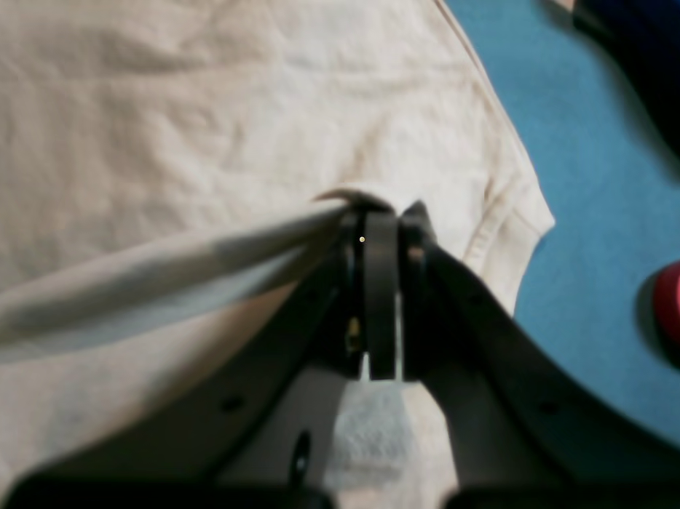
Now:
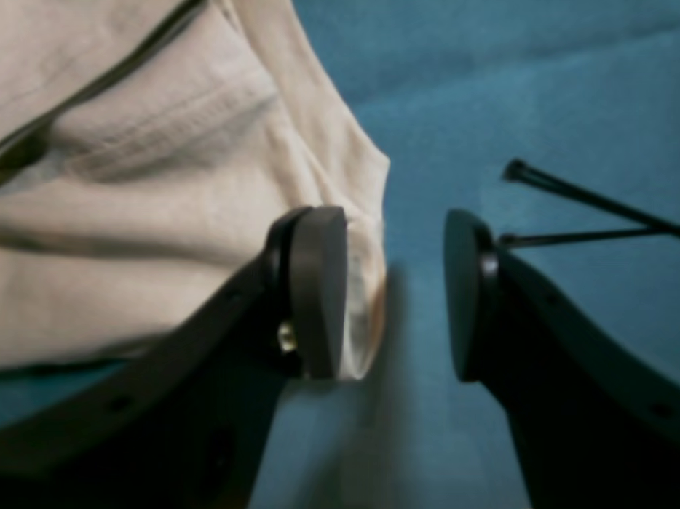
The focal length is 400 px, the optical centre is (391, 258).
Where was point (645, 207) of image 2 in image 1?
out of view
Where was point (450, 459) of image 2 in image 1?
out of view
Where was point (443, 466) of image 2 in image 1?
out of view
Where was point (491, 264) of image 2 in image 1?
on the gripper
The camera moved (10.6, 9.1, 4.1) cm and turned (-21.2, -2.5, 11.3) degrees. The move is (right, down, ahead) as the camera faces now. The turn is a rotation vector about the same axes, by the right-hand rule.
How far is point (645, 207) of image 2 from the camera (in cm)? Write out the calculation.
Same point in image 1: out of view, so can't triangulate
Depth ≈ 14.4 cm
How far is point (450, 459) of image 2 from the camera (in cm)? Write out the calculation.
Same point in image 1: out of view, so can't triangulate
Depth ≈ 15.2 cm
